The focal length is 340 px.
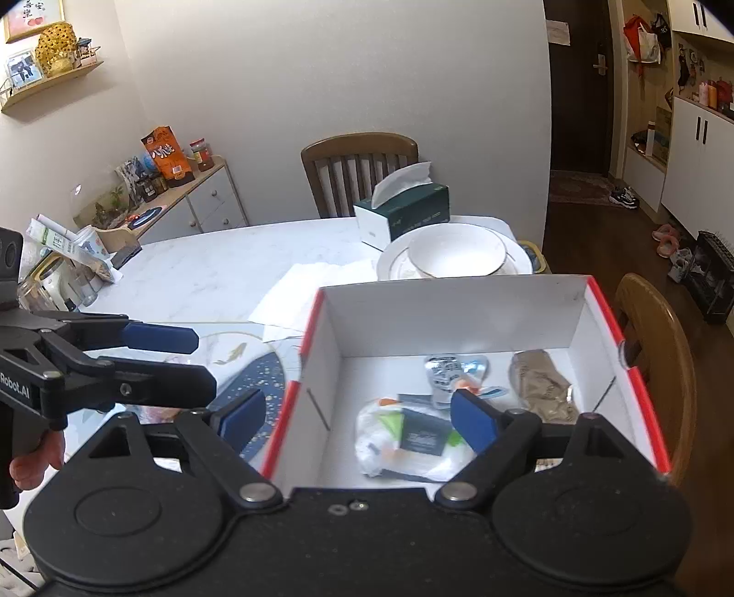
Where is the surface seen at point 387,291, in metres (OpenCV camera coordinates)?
(0.027, -0.022, 0.333)

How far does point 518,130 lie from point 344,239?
869 millimetres

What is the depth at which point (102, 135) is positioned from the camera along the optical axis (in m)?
0.91

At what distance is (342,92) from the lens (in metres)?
1.02

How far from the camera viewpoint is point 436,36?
32.41 inches

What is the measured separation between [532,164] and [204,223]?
1.25 meters

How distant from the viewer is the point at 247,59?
37.42 inches

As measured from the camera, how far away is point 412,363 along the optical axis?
38.3 centimetres

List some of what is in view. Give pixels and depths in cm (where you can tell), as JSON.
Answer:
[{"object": "table", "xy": [207, 271], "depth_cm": 63.5}, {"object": "placemat", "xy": [262, 386]}]

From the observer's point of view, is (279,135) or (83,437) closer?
(83,437)

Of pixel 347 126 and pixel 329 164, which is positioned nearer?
pixel 347 126

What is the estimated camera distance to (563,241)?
5.708 ft

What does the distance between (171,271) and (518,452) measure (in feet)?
2.52

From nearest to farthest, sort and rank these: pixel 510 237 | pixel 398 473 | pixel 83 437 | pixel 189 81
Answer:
1. pixel 398 473
2. pixel 83 437
3. pixel 510 237
4. pixel 189 81

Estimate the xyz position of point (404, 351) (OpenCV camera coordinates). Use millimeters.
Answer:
(51, 43, 386)

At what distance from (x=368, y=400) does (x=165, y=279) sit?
0.55 metres

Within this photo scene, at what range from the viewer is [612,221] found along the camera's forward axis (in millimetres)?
1818

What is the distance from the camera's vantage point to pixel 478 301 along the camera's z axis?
32.6 centimetres
